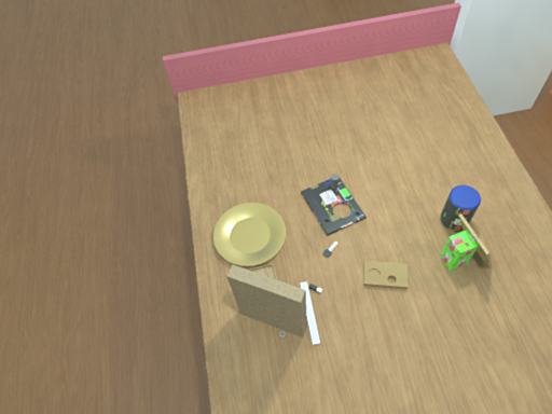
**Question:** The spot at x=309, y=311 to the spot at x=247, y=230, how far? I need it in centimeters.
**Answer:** ~27.9 centimeters

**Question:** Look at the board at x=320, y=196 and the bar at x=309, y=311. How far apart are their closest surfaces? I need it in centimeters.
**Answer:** ~14.2 centimeters

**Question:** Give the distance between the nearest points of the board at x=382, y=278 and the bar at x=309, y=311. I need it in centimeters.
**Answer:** ~13.5 centimeters

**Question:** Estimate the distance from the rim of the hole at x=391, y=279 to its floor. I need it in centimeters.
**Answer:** ~1.2 centimeters

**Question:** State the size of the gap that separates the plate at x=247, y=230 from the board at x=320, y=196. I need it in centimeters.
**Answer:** ~8.5 centimeters

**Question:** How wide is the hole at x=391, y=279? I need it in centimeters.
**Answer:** ~2.1 centimeters

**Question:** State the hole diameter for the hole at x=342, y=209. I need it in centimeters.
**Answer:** ~5.1 centimeters

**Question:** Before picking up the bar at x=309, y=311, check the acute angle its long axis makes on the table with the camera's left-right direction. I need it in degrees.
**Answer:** ~81 degrees

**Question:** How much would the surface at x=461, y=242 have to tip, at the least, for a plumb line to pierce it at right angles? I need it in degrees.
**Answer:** ~1 degree

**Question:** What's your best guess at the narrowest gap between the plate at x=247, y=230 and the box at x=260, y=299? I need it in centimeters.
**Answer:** ~9.5 centimeters

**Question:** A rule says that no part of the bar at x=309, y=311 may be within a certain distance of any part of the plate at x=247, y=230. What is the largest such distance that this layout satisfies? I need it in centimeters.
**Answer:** ~9.7 centimeters

